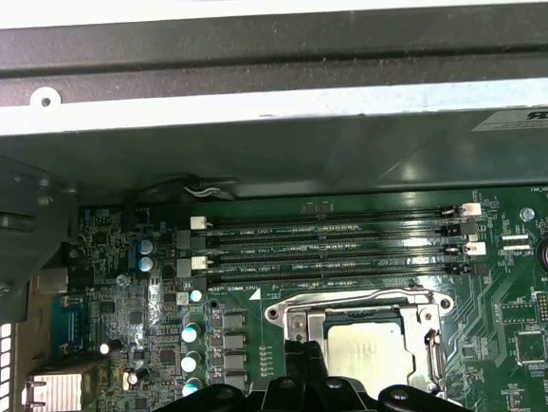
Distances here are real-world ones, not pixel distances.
Question: Please give distance of point <203, 275> from point <128, 207>.
Answer: About 5.5 cm.

Question: depth of point <253, 24>
Answer: Roughly 6.4 cm from the viewpoint.

Question: Looking at this photo, what's the depth of point <281, 347>?
Answer: I'd estimate 20.0 cm.

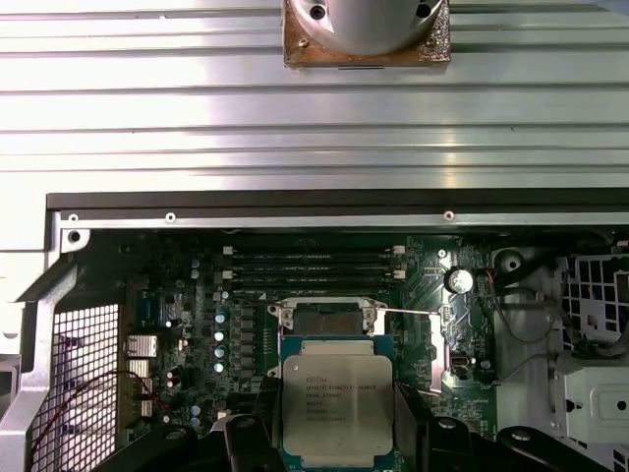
Question: Please give distance of point <420, 251> from point <609, 433>.
Answer: About 17.6 cm.

Question: depth of point <248, 364>
Answer: Roughly 32.5 cm from the viewpoint.

Question: Looking at this photo, what's the depth of point <355, 185>?
Answer: I'd estimate 36.4 cm.

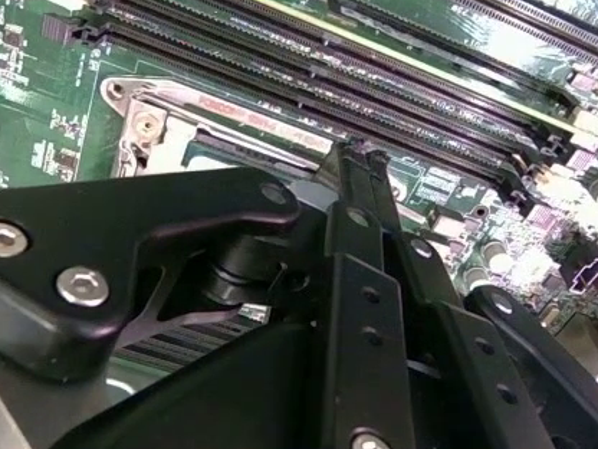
Question: Please give distance of point <189, 84> from point <259, 379>.
Answer: About 11.8 cm.

Question: depth of point <189, 84>
Answer: Roughly 17.2 cm from the viewpoint.

Question: Looking at this photo, what's the depth of point <53, 176>?
Answer: I'd estimate 19.3 cm.

